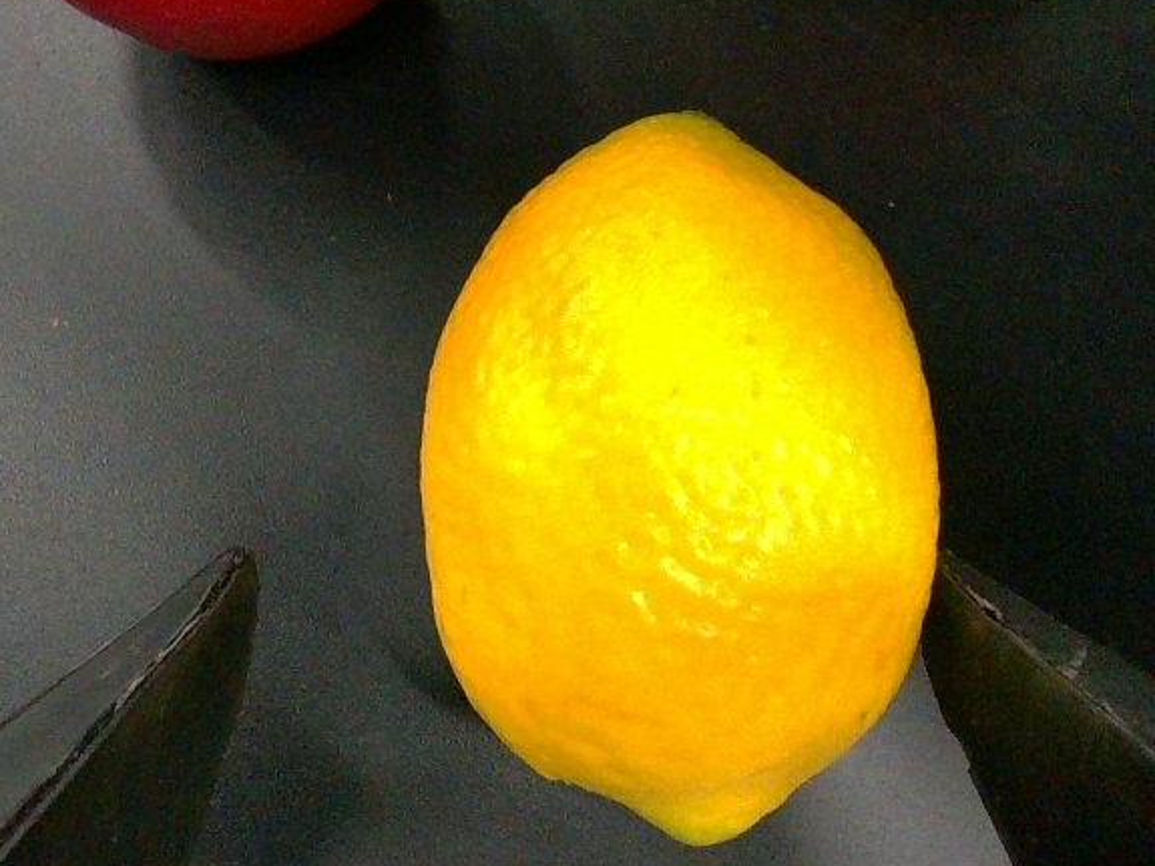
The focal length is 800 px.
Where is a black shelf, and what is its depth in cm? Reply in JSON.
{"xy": [51, 310], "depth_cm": 14.9}
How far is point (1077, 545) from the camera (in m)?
0.15
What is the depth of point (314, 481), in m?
0.14
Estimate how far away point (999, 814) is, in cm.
8.5
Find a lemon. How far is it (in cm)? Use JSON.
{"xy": [683, 489], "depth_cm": 7.8}
